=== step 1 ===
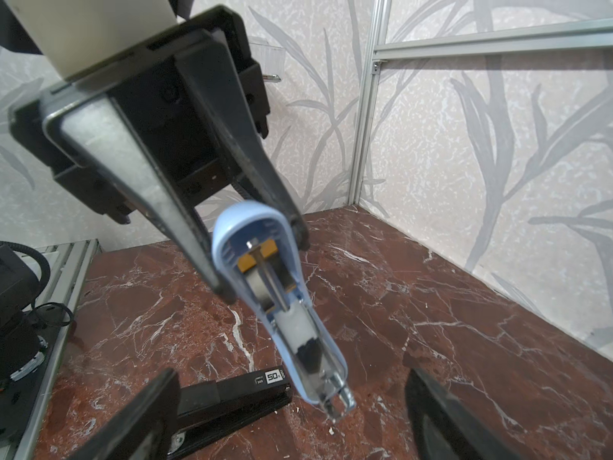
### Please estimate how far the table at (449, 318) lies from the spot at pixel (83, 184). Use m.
0.503

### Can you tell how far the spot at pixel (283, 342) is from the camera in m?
0.097

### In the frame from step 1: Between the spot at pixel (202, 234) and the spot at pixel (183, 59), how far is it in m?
0.063

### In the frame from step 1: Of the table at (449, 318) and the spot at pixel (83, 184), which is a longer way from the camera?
table at (449, 318)

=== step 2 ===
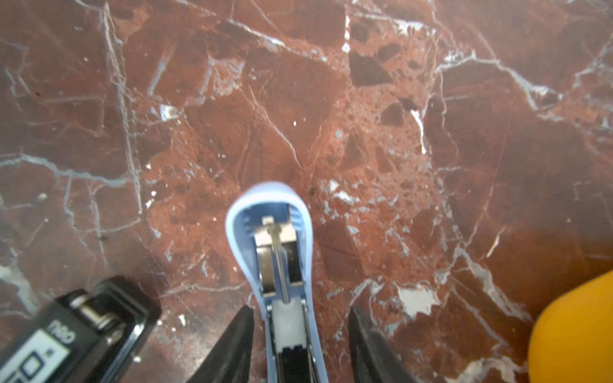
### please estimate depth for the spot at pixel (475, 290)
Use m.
0.114

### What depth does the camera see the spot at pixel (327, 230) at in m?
0.119

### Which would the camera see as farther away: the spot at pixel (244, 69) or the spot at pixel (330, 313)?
spot at pixel (244, 69)

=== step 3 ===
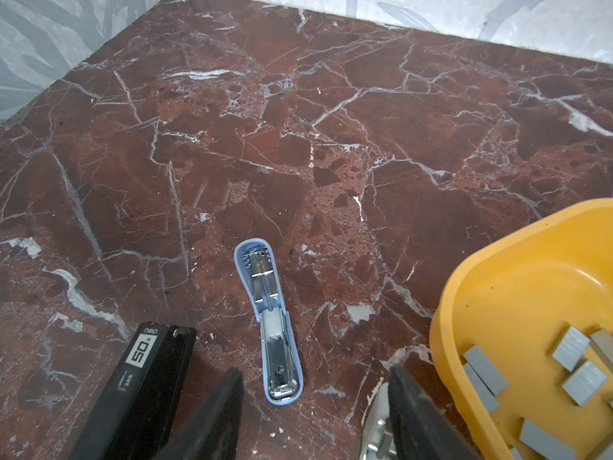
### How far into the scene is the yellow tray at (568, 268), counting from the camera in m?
0.192

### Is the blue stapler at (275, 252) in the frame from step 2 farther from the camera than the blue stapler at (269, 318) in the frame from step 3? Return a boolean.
false

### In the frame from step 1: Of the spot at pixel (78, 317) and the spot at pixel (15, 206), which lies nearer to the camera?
spot at pixel (78, 317)

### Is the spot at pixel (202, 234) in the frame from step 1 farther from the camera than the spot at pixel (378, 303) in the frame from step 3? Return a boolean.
false

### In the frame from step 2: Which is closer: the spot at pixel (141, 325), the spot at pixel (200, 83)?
spot at pixel (141, 325)

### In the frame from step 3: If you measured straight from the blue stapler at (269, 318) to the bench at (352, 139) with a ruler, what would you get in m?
0.196

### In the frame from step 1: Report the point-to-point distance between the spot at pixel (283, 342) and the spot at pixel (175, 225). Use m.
0.055

